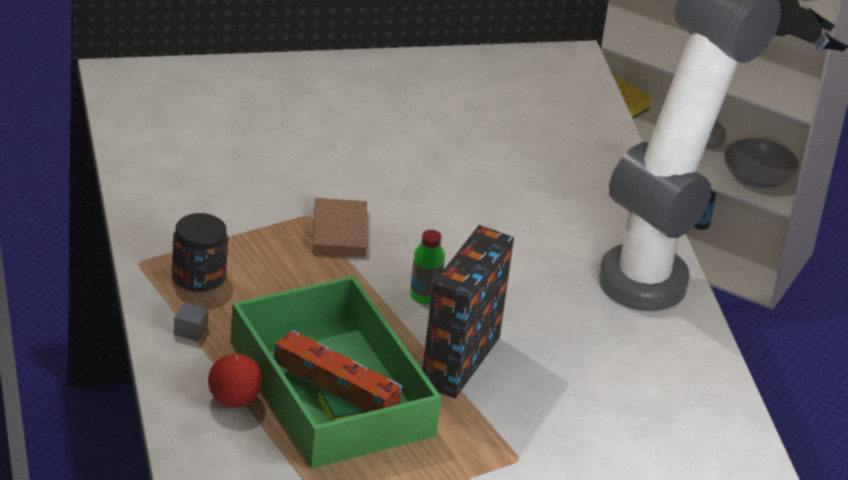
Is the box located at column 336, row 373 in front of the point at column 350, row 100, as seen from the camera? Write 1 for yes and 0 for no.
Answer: 1
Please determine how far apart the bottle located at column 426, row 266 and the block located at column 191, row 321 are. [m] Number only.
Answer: 0.37
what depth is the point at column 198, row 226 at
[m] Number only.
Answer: 3.93
